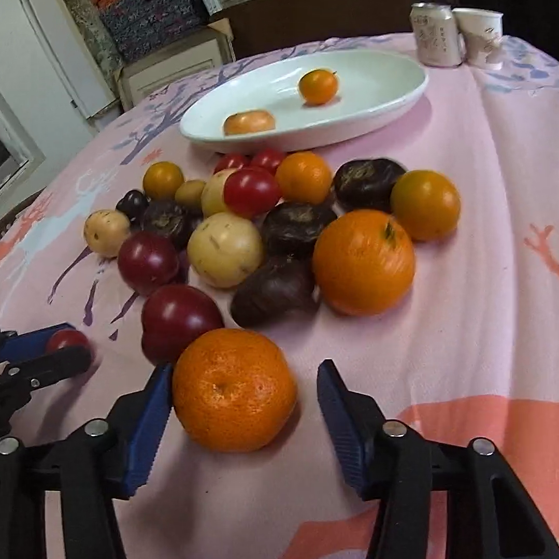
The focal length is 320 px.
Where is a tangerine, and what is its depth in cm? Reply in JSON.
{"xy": [235, 389], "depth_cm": 9.7}
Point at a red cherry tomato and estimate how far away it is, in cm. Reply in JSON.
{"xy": [249, 190], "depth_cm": 16.2}
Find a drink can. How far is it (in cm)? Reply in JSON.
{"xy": [433, 45], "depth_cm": 26.8}
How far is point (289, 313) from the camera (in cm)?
13.6
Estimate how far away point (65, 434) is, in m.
0.153
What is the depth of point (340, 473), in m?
0.098
